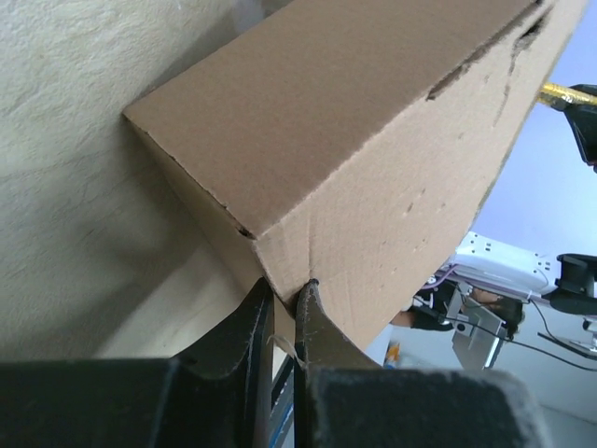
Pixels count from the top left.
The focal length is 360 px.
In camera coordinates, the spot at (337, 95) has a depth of 0.103 m.
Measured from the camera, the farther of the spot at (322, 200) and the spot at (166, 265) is the spot at (166, 265).
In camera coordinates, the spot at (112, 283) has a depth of 0.116 m.
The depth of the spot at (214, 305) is 0.187 m.
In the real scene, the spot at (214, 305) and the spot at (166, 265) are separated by 0.053 m, point to point.
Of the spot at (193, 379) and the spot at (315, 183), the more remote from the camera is the spot at (315, 183).
